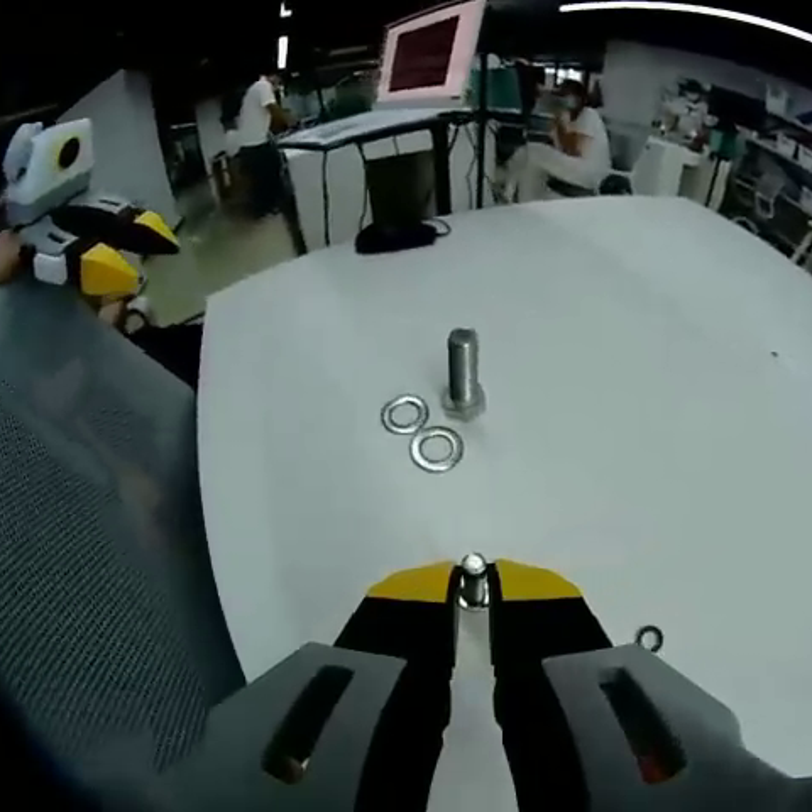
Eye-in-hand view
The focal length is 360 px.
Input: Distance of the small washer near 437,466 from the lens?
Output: 9.4 inches.
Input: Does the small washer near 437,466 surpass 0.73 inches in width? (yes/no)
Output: Yes.
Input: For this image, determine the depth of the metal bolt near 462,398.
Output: 9.9 inches.
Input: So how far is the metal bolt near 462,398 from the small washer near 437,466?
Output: 2.0 inches.
